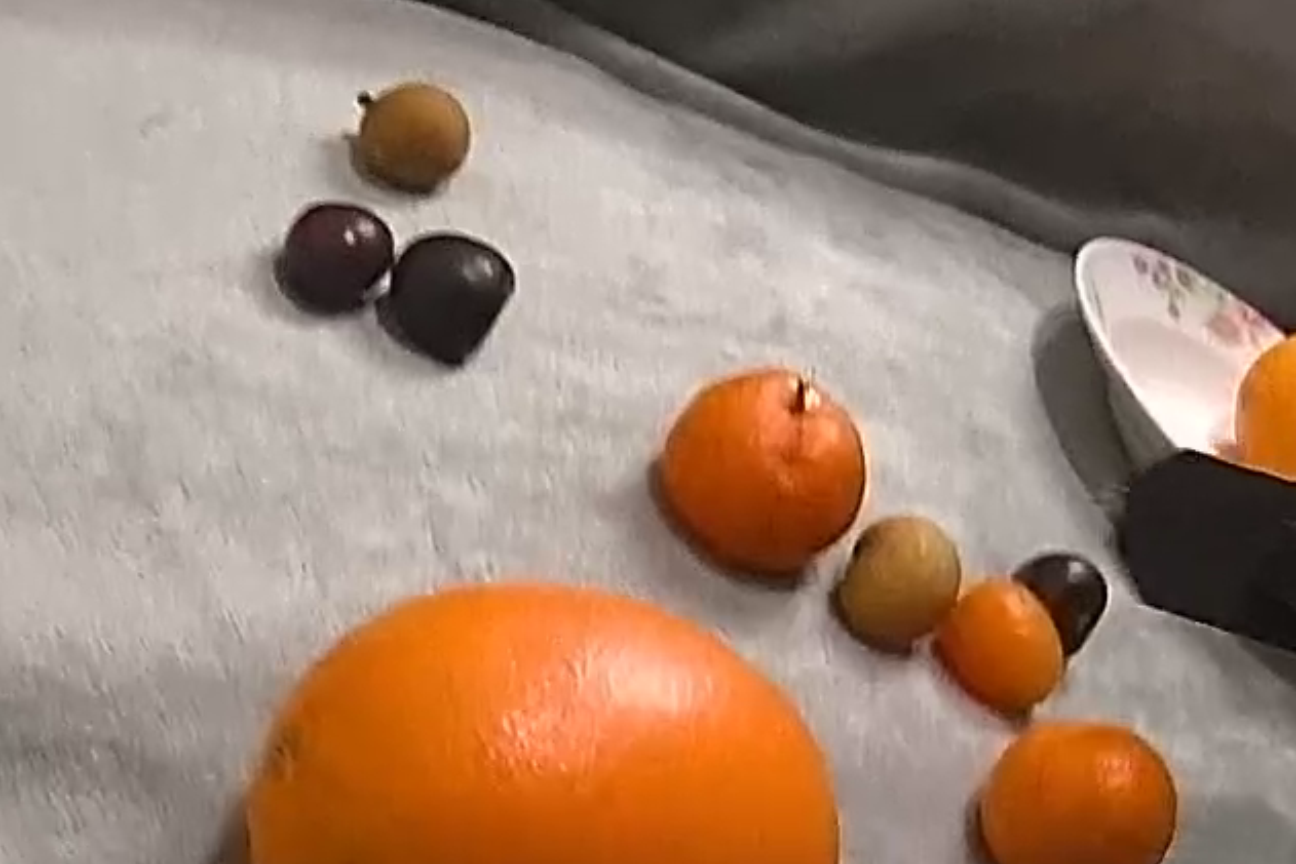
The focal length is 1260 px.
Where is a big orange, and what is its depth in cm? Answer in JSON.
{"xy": [545, 830], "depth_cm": 12.9}
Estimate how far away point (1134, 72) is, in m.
0.392
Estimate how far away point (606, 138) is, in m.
0.352
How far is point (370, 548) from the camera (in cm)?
21.7
